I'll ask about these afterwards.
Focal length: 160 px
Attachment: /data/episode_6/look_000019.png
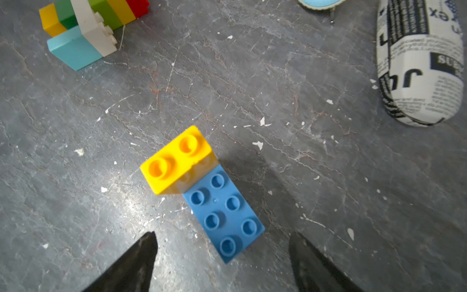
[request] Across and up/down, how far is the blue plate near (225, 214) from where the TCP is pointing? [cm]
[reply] Left: 0.1 cm; up: 0.7 cm.
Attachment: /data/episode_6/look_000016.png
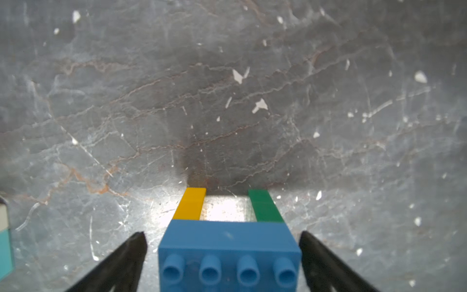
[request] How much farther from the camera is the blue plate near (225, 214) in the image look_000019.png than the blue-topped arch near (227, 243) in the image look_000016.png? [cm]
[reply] 2.7 cm.
